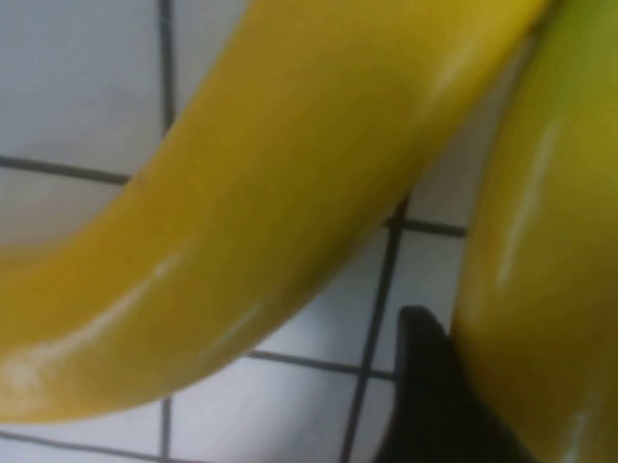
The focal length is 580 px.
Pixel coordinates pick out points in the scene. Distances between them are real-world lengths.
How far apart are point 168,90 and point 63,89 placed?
0.86 inches

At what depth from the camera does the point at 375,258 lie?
0.440 ft

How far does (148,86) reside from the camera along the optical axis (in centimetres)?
12.0

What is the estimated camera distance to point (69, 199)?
132 millimetres

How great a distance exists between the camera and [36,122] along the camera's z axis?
12.4 cm

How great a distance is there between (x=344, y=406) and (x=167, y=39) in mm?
99

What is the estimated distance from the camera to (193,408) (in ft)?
0.514

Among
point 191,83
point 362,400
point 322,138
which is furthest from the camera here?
point 362,400

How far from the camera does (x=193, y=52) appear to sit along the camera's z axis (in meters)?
0.116

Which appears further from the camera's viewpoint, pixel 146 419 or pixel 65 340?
pixel 146 419

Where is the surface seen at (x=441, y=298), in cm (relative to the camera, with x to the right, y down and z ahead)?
(3.1, 1.3, 13.7)

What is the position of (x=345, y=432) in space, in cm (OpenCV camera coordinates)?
(1.0, 5.0, 15.7)

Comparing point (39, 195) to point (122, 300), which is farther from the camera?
point (39, 195)

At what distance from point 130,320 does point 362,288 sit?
5.7cm

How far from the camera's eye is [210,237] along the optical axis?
0.095 metres

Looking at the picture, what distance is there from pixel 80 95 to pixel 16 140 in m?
0.018

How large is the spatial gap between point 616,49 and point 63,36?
9.8 centimetres

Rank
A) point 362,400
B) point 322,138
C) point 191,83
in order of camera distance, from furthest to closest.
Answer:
1. point 362,400
2. point 191,83
3. point 322,138

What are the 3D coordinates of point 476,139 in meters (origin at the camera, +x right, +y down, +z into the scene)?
(0.035, -0.021, 0.121)

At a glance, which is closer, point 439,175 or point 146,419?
point 439,175

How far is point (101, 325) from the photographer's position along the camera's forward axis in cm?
10.3

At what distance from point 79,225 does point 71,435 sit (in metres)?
0.065

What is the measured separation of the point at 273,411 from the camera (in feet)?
0.510
